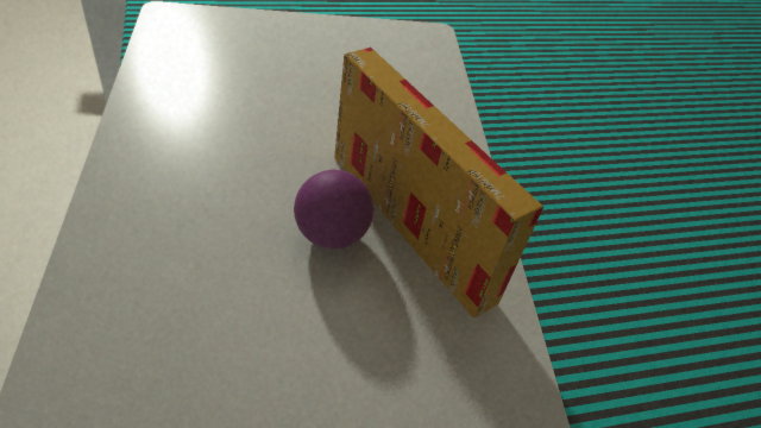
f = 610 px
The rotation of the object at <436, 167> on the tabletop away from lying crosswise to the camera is 56°.
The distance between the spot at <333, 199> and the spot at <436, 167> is 0.080 m.
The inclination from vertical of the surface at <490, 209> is 0°.
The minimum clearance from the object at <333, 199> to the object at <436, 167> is 0.021 m.
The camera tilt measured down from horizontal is 46°.
